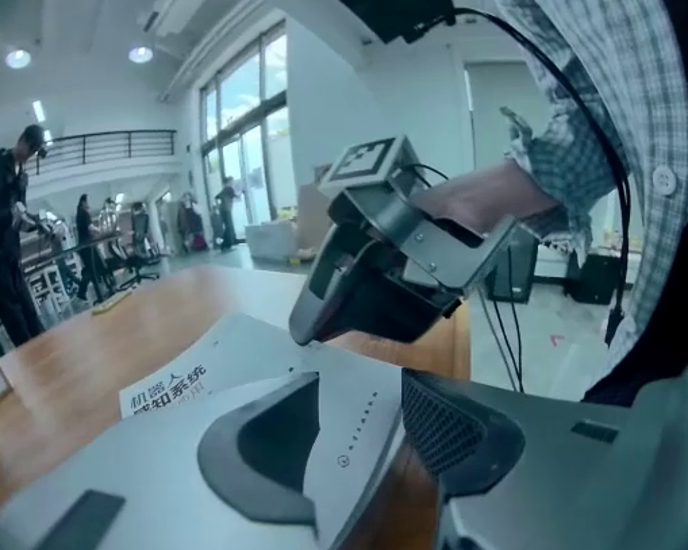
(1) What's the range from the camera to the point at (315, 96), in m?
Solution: About 2.223 m
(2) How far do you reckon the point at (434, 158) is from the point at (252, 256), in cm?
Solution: About 291.1 cm
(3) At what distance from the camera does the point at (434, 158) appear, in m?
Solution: About 1.928 m
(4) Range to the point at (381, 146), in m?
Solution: About 0.149 m
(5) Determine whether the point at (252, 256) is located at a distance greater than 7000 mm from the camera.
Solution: Nope
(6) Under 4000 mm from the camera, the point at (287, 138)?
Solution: Yep
